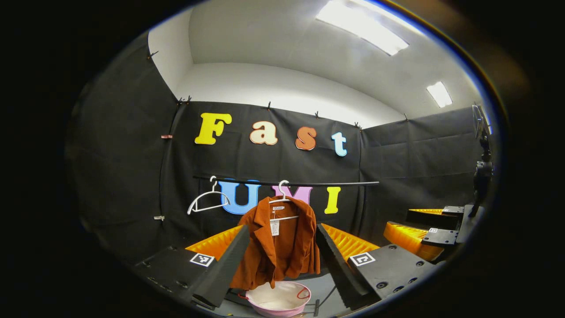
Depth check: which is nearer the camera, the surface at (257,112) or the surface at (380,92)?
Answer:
surface at (257,112)
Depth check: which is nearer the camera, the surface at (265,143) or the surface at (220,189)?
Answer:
surface at (220,189)
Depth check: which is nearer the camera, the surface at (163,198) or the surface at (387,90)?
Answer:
surface at (163,198)
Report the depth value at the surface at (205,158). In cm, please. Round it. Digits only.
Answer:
96
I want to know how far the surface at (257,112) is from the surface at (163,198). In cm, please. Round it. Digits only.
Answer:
114
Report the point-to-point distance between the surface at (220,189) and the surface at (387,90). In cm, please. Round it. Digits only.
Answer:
295
